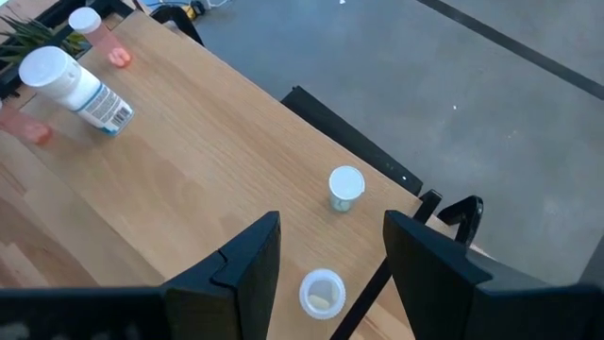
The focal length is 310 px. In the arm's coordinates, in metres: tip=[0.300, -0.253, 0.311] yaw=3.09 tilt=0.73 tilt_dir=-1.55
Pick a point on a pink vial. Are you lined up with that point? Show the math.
Pink vial: at (22, 126)
Where the gripper would land, going straight down: (332, 261)
Offset right in the image ≈ -0.296 m
Offset up in the image ≈ 0.123 m
Image right, in the arm's axes = (cos(yaw), sin(yaw)) = (cos(3.09), sin(3.09)) = (-0.999, 0.052)
Image up, in the arm's axes = (-sin(yaw), cos(yaw)) = (-0.052, -0.999)
Move = offset right · image right + offset up · image up = -0.296 · (-0.999, 0.052) + 0.123 · (-0.052, -0.999) = (0.289, -0.138) m
New position = tip + move = (0.300, -0.253) + (0.289, -0.138) = (0.589, -0.391) m
Distance to move = √(0.289² + (-0.138)²) = 0.320 m
Lined up (within 0.02 m)? 0.320 ≥ 0.02, so no
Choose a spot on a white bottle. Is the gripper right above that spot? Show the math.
White bottle: at (51, 72)
Where the gripper would land, going straight down: (332, 261)
Offset right in the image ≈ -0.222 m
Offset up in the image ≈ 0.139 m
Image right, in the arm's axes = (cos(yaw), sin(yaw)) = (cos(3.09), sin(3.09)) = (-0.999, 0.052)
Image up, in the arm's axes = (-sin(yaw), cos(yaw)) = (-0.052, -0.999)
Move = offset right · image right + offset up · image up = -0.222 · (-0.999, 0.052) + 0.139 · (-0.052, -0.999) = (0.215, -0.150) m
New position = tip + move = (0.300, -0.253) + (0.215, -0.150) = (0.515, -0.403) m
Distance to move = √(0.215² + (-0.150)²) = 0.262 m
Lined up (within 0.02 m)? 0.262 ≥ 0.02, so no
